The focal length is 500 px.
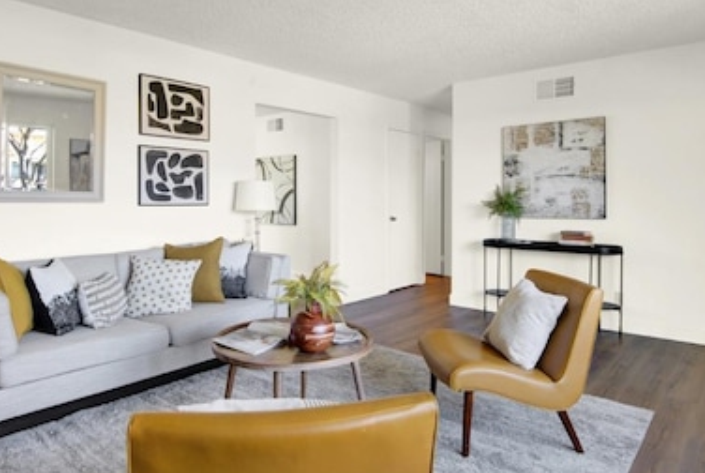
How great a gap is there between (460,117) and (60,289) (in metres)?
4.23

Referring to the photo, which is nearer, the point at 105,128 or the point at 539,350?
the point at 539,350

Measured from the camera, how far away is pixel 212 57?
13.6ft

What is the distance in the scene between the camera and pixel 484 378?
2390 millimetres

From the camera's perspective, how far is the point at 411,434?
41.2 inches

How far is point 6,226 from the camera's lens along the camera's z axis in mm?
3017

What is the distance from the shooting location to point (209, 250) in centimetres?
362

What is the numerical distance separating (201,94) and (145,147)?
2.29 feet

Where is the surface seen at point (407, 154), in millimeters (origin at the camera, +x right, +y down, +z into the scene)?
(704, -1088, 6551)

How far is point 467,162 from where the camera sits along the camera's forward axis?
545 cm

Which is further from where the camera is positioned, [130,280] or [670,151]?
[670,151]

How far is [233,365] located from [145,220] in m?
1.87

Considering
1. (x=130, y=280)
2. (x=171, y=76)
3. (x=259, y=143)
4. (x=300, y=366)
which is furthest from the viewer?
(x=259, y=143)

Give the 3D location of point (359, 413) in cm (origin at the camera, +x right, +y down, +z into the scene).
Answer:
(1, 34, 99)

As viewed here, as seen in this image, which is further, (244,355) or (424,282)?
(424,282)

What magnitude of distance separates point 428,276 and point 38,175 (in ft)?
18.7

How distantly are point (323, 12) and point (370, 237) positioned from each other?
3.16 metres

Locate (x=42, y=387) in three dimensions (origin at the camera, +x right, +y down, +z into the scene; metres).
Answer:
(-1.54, 0.74, 2.42)

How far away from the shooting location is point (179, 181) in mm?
3959

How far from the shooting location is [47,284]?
8.96 feet

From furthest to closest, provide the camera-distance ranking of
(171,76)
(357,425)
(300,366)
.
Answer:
(171,76) → (300,366) → (357,425)

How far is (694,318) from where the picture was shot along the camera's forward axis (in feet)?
14.4

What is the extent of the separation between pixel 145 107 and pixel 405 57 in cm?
228
